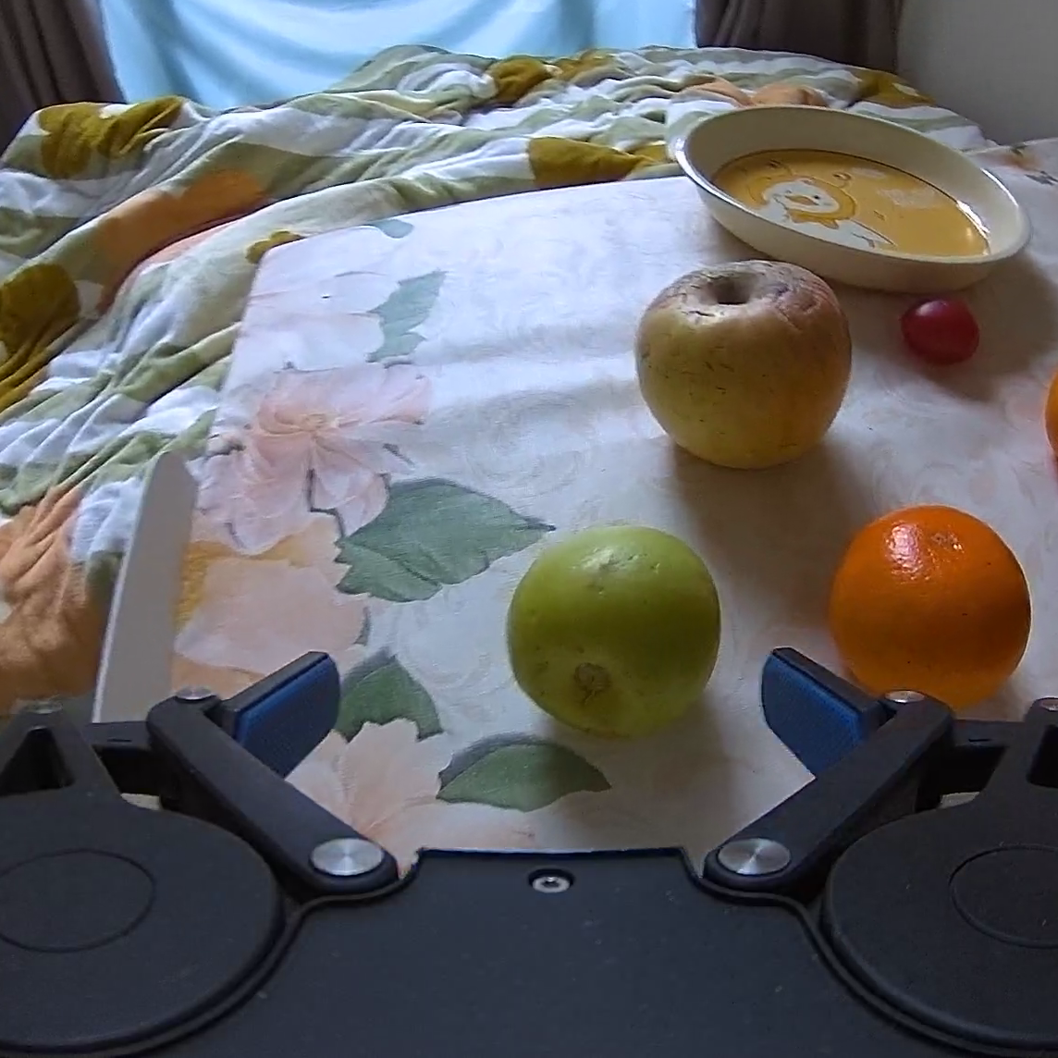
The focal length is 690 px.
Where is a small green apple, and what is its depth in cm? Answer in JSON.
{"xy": [613, 628], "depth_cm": 14.6}
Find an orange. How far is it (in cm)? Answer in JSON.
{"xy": [928, 600], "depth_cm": 14.6}
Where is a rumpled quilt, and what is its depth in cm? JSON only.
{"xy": [88, 338], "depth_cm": 67.1}
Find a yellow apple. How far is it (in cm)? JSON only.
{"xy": [741, 365], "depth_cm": 18.4}
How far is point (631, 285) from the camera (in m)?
0.30
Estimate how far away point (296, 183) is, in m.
0.77
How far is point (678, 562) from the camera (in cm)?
15.7
